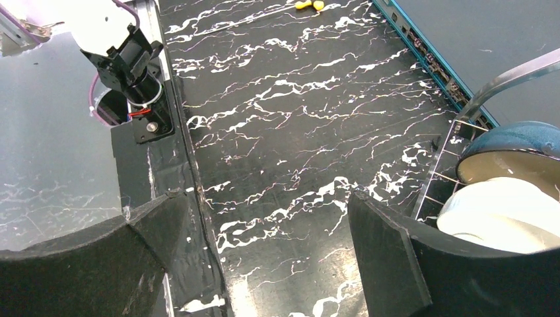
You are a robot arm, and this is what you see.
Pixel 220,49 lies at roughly 22.6 in from the camera.
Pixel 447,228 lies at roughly 12.8 in from the camera.
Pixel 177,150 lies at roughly 19.2 in from the camera.
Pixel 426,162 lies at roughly 17.2 in from the camera.
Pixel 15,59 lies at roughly 24.5 in from the camera.
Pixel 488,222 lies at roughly 10.8 in from the camera.
